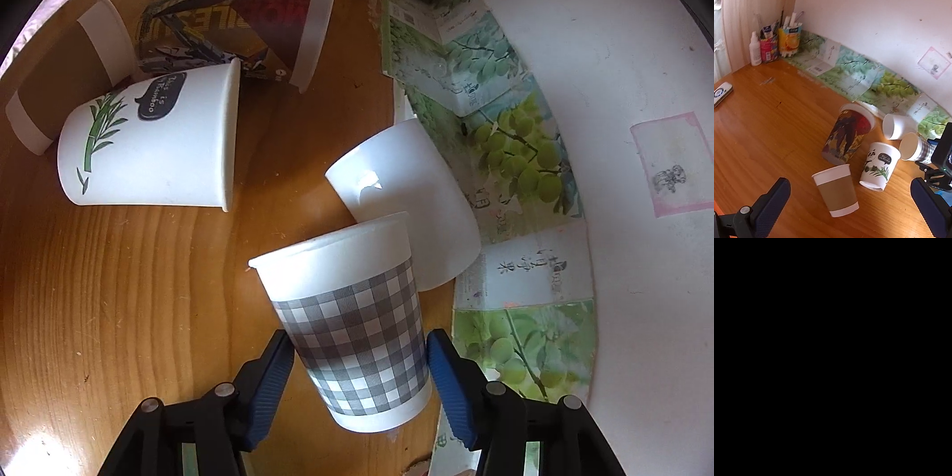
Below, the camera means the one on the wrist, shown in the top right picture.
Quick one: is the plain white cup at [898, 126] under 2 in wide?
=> no
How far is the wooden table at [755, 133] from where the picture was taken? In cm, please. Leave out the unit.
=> 28.5
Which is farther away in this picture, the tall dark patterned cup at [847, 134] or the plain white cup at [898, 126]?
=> plain white cup
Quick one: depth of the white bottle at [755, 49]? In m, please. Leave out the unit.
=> 0.344
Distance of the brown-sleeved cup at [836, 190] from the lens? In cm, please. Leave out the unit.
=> 22.0
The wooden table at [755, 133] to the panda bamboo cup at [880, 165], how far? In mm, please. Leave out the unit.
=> 287
